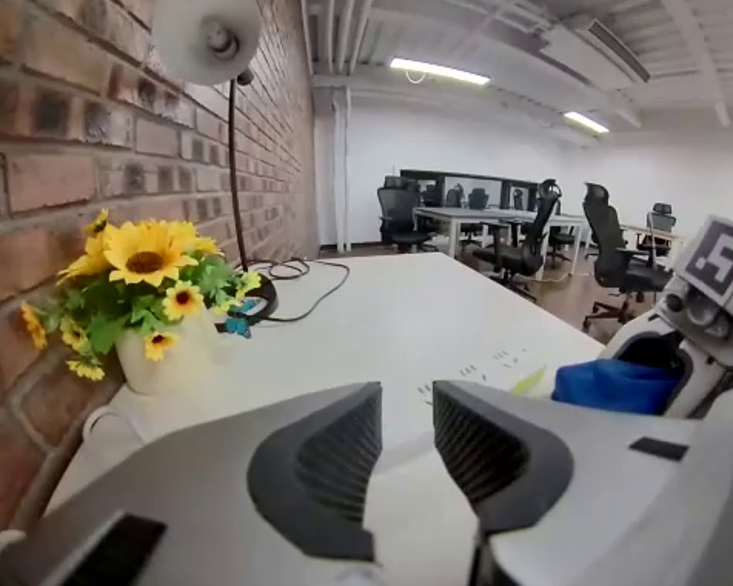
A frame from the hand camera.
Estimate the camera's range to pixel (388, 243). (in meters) 2.72 m.
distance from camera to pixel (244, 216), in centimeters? 67 cm.
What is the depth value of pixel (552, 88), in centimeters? 198 cm.
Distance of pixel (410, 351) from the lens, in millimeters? 275 mm.
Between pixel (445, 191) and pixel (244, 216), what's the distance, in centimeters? 372 cm.
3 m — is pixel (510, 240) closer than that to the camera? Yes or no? Yes.
